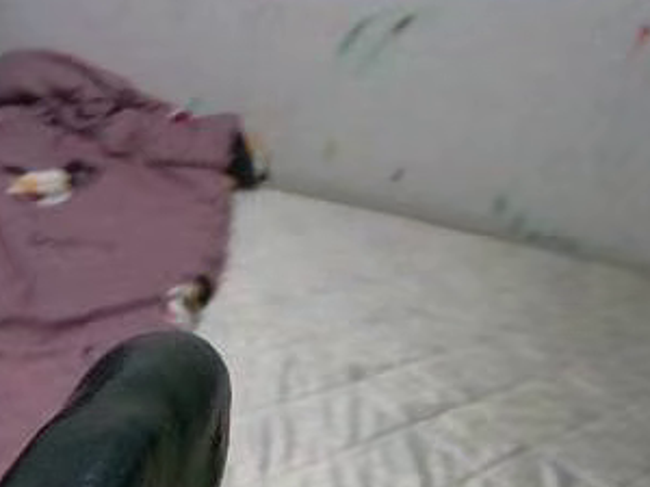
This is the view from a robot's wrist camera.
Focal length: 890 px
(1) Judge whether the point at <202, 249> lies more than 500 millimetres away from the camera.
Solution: yes
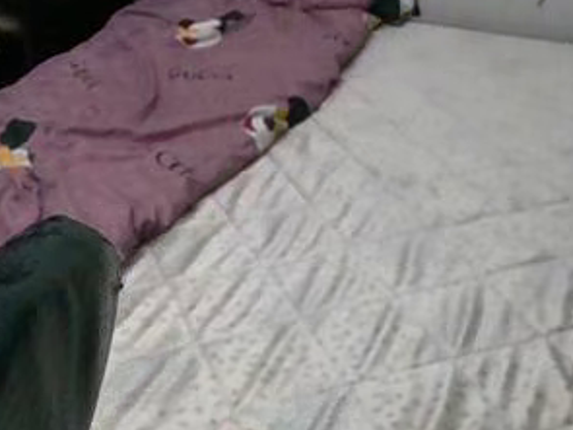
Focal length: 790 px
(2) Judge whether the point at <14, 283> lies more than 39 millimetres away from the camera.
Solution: yes
